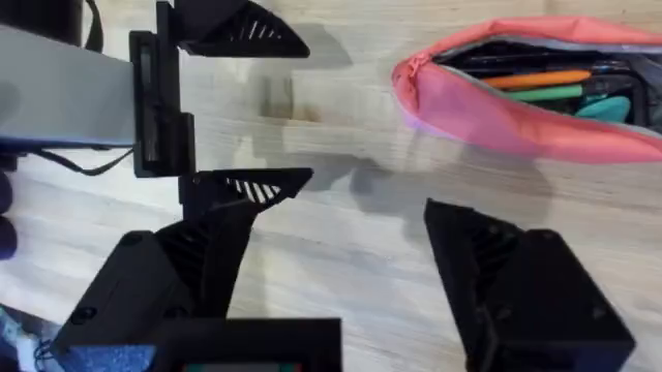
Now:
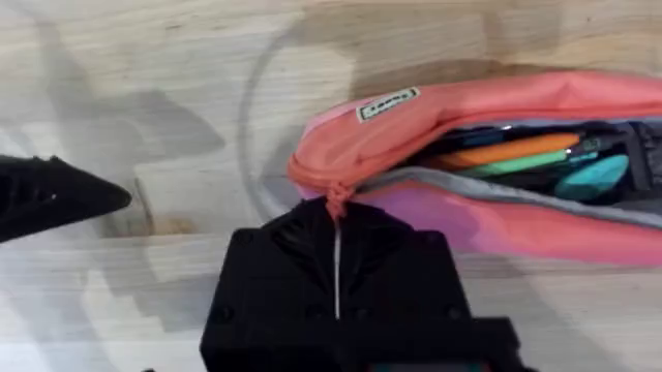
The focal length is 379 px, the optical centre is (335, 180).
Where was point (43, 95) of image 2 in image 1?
hidden
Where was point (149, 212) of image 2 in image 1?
[292, 103]
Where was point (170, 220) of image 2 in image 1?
[304, 110]
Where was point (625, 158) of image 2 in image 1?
[628, 101]
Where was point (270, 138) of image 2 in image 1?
[382, 65]
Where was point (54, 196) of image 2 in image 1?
[279, 37]
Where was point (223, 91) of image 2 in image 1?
[360, 29]
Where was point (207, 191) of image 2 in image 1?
[332, 94]
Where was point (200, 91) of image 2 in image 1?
[345, 27]
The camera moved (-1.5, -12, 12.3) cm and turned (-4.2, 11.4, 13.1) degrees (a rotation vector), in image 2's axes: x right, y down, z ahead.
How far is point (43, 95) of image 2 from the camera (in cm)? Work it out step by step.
In image 1: hidden, so can't triangulate
Estimated depth ≈ 26.6 cm
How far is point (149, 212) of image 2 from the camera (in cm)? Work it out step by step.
In image 1: (292, 103)
Lens distortion: small
With the camera's turn undone = (292, 103) rotated by (4.2, -11.4, -13.1) degrees = (191, 91)
Parallax in y = 91 − 212 = -121 px
Pixels from centre = 91 − 180 = -89 px
Depth = (focal length × move down − pixels from centre × move ahead) / parallax = (379 × (-12) − (-89) × 12.3) / (-121) = (-4548 − (-1094.7)) / (-121) = -3453.3 / (-121) = 28.5 cm
